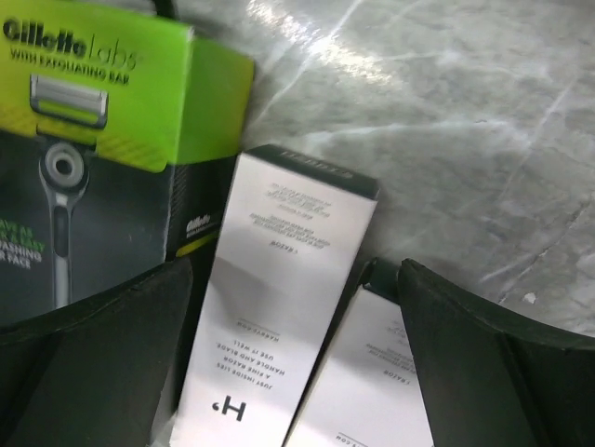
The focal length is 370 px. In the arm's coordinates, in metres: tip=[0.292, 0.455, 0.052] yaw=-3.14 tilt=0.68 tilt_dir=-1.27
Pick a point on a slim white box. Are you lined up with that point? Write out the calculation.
Slim white box: pixel (279, 307)
Spot straight below the gripper: (291, 266)
Gap right in the image ≈ -0.006 m
Gap up in the image ≈ -0.019 m
Image right, in the arm's axes = (cos(yaw), sin(yaw)) = (cos(-3.14), sin(-3.14)) = (-1.000, -0.002)
Image up, in the arm's axes = (-sin(yaw), cos(yaw)) = (0.002, -1.000)
Move = gap right × image right + gap up × image up = -0.006 × (-1.000, -0.002) + (-0.019) × (0.002, -1.000) = (0.006, 0.019) m
Target = tip + move = (0.292, 0.455) + (0.006, 0.019) = (0.298, 0.474) m
Length of the move = √(0.006² + 0.019²) = 0.01992 m
Lined up (within 0.02 m)? 0.01992 < 0.02, so yes
